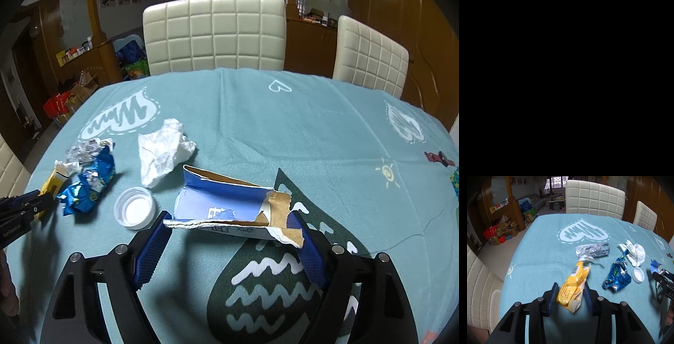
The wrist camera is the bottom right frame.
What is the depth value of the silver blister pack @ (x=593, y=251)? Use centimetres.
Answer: ~15 centimetres
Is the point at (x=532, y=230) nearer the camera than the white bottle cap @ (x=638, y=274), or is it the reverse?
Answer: The white bottle cap @ (x=638, y=274)
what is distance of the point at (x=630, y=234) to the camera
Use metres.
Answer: ~0.25 metres
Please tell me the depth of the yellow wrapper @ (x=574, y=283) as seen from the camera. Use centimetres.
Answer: ~11 centimetres
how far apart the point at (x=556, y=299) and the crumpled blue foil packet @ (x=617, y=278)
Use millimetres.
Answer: ~104 millimetres
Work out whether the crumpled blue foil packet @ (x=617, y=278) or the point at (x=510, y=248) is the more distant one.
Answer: The point at (x=510, y=248)
